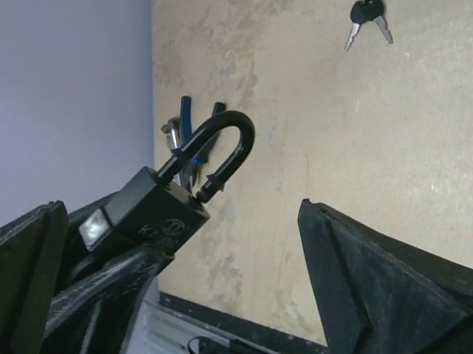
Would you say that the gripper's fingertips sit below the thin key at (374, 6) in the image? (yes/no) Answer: Yes.
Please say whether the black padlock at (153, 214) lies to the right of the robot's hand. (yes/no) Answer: No.
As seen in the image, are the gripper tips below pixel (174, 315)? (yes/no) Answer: No.
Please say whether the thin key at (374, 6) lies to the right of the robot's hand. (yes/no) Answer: Yes.
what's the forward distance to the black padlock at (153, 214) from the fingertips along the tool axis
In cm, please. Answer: 4.4 centimetres.
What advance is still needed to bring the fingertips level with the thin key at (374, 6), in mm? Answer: 325 millimetres.
